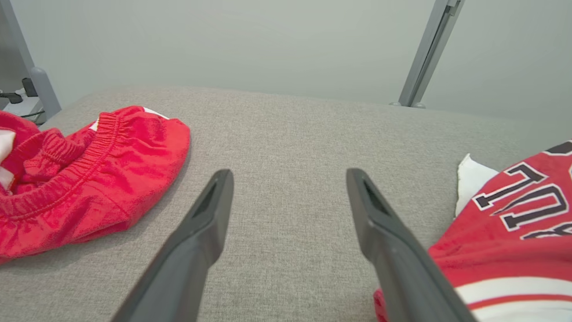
Need depth of the garment at pixel (x=552, y=213) from the camera. (in cm)
20.2 cm
Could you estimate how far the spot at (x=212, y=74) is from the camera in cm?
69.5 cm
What's the depth to the spot at (x=314, y=228) in cm?
24.1 cm
Along the viewing direction, how far away is the spot at (x=218, y=129) in cm?
34.4 cm
how much further is the spot at (x=312, y=3) than the spot at (x=113, y=140) from the cam
(in cm)
32.9 cm
Distance of the spot at (x=510, y=259) from the lens in cm?
18.4 cm
What's the z-distance of the spot at (x=310, y=248) from the camera in cm?
22.8 cm
